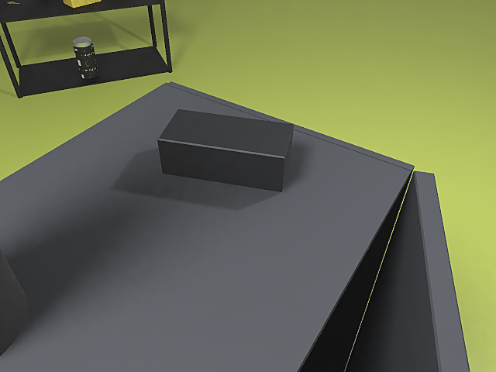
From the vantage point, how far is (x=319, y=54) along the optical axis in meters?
1.733

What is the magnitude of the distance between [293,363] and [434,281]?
0.092 m

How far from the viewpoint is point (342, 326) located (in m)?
0.455

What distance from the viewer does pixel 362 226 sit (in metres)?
0.263

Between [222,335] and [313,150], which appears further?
[313,150]

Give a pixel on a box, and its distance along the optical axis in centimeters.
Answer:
(226,149), 27.2 centimeters

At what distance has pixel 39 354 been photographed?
0.652 feet

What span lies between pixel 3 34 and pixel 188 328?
6.755 ft

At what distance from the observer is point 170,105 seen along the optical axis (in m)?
0.367

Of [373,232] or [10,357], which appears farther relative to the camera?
[373,232]

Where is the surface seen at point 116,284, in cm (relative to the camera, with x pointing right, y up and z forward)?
(-7.0, -5.3, 22.8)

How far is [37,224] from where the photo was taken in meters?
0.261

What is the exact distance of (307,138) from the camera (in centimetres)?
33.3

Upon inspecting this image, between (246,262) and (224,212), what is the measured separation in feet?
0.137

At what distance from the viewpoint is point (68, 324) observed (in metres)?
0.210

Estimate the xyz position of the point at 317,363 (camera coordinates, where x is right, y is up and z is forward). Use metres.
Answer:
(0.077, -0.196, 0.476)

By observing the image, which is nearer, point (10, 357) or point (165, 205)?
point (10, 357)

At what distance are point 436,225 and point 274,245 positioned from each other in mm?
102
